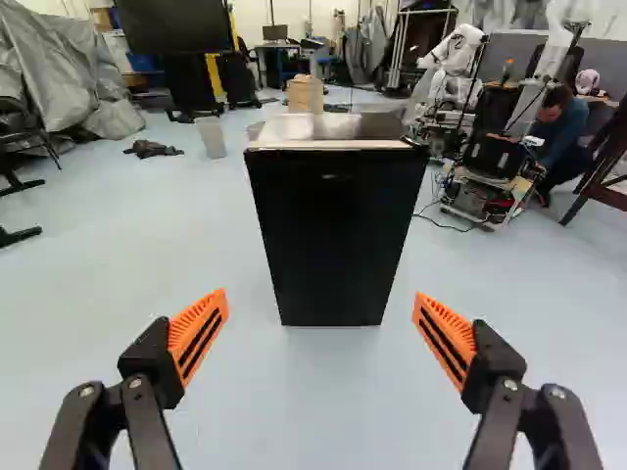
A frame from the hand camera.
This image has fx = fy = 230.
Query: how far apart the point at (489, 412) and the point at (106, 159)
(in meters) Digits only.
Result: 4.003
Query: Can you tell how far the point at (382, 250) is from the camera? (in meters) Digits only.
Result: 0.773
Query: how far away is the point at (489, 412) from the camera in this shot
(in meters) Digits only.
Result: 0.091
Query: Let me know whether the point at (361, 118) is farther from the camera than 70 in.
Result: no
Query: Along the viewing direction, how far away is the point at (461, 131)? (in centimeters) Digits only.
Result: 220.8
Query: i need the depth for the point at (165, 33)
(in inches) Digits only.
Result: 126.8
